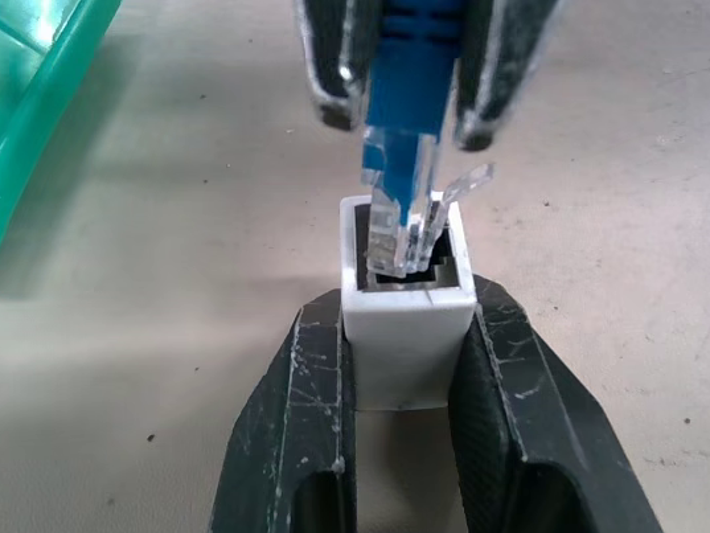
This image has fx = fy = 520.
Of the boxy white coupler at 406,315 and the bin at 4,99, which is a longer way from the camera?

The bin

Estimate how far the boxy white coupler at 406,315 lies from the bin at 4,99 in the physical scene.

0.089 m

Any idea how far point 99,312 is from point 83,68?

0.061 m

